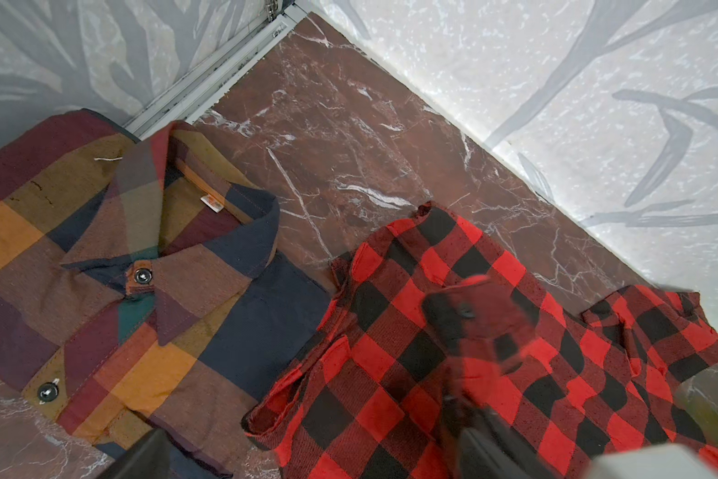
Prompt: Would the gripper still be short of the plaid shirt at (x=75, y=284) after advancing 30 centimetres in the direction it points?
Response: no

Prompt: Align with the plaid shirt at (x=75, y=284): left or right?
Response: left

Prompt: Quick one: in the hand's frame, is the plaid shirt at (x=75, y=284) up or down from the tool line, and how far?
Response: down 2.5 centimetres

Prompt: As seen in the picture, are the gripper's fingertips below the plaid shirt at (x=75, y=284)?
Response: yes

